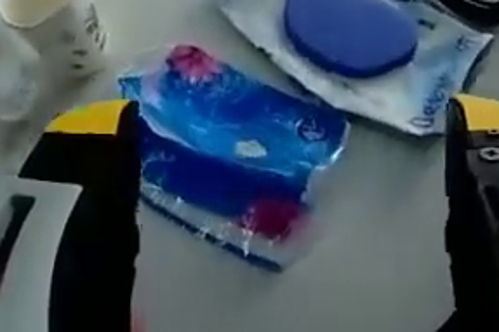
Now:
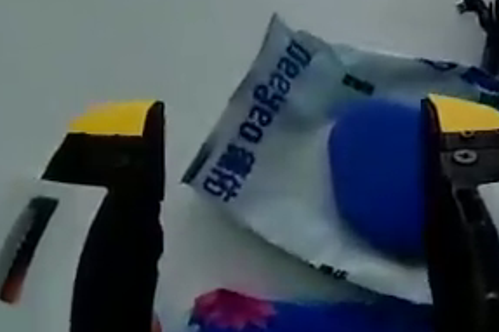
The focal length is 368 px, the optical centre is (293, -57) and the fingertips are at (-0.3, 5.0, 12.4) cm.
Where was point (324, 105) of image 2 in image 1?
out of view
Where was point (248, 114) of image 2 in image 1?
out of view
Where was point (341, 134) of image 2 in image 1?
out of view
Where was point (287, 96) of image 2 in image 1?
out of view
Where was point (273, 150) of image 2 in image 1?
out of view
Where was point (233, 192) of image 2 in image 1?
out of view
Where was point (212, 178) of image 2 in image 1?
out of view
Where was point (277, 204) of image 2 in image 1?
[248, 9]
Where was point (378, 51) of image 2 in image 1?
out of view
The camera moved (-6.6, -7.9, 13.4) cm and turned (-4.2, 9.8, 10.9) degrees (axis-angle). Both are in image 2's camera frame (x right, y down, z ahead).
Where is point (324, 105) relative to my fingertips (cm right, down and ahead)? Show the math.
Match in image 1: out of view, so can't triangulate
Depth by eye ≈ 17.4 cm
Right of the camera ≈ 1.6 cm
Down from the camera ≈ 8.2 cm
From the fingertips = (right, down, depth) - fingertips = (1.6, 8.2, 17.4) - (-0.3, 5.0, 12.4) = (1.9, 3.2, 5.0) cm
Would the fingertips close on that exact spot? no
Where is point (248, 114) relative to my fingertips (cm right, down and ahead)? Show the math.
Match in image 1: out of view, so can't triangulate
Depth by eye ≈ 15.8 cm
Right of the camera ≈ -2.1 cm
Down from the camera ≈ 8.0 cm
From the fingertips = (right, down, depth) - fingertips = (-2.1, 8.0, 15.8) - (-0.3, 5.0, 12.4) = (-1.8, 3.0, 3.4) cm
Would the fingertips close on that exact spot? no
